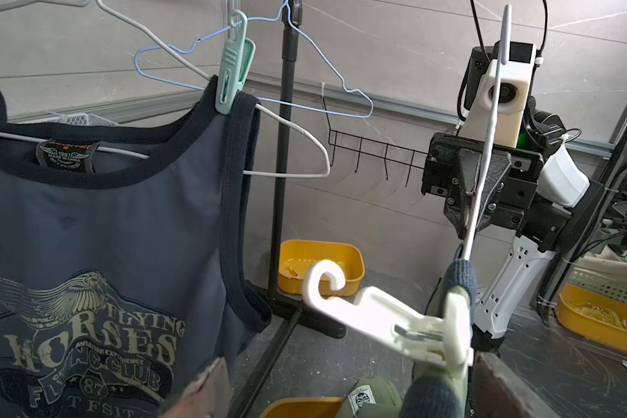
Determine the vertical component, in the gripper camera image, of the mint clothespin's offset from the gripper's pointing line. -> Up by 7.5 centimeters.
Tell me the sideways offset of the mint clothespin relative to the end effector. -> Left by 8.5 centimeters.
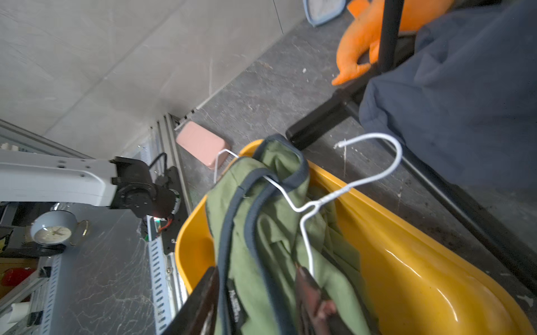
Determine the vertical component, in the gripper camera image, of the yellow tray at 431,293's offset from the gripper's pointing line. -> Down by 12.7 centimeters.
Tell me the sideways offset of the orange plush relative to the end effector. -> Right by 18.5 centimeters.
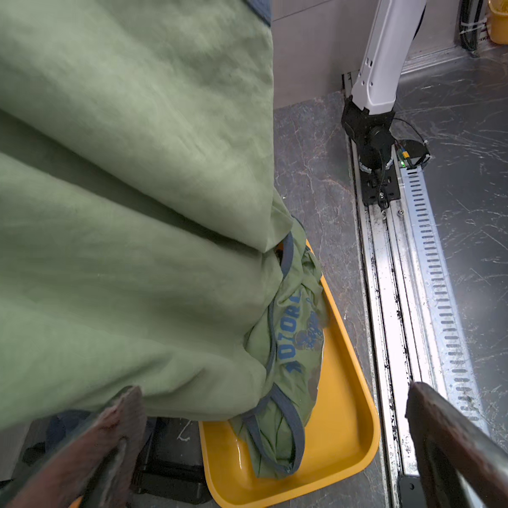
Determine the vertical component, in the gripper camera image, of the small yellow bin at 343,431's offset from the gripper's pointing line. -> Down by 32.7 centimeters.
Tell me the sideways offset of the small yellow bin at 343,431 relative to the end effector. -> Right by 10.2 centimeters.
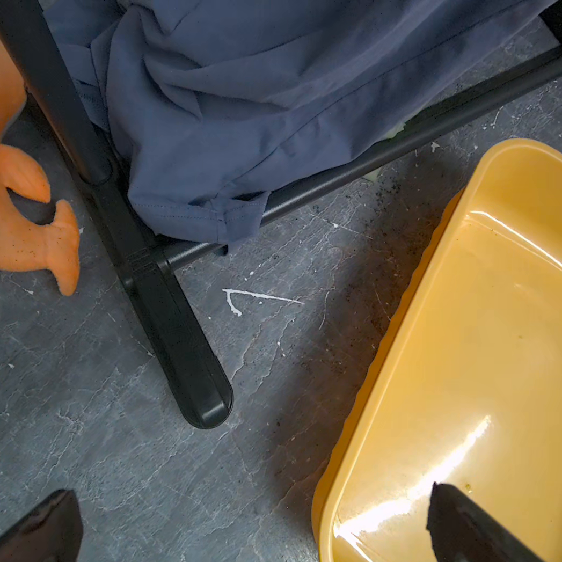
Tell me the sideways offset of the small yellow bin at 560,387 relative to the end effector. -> Right by 26.8 centimeters.
